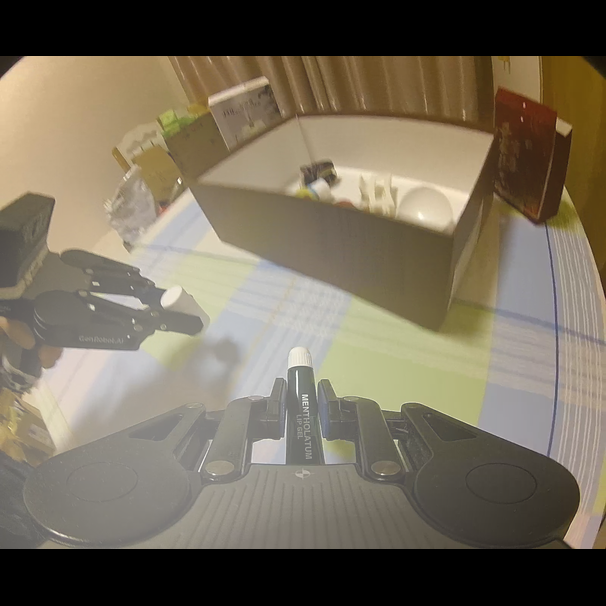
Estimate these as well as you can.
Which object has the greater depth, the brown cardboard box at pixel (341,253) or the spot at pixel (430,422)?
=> the brown cardboard box at pixel (341,253)
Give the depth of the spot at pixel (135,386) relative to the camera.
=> approximately 30.0 cm
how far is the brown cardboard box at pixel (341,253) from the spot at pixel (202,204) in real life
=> approximately 22.2 cm
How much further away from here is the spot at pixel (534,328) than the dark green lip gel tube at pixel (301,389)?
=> approximately 7.3 cm
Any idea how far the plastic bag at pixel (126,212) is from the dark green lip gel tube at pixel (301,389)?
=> approximately 128.6 cm
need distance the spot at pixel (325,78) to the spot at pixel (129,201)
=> approximately 112.3 cm
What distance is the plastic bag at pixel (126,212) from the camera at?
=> approximately 102.3 cm
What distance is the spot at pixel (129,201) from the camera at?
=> approximately 101.1 cm
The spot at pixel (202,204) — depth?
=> approximately 34.7 cm
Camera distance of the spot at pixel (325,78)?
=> approximately 104.6 cm
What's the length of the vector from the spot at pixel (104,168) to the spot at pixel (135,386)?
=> approximately 160.2 cm
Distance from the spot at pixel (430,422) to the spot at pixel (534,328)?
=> approximately 22.9 cm
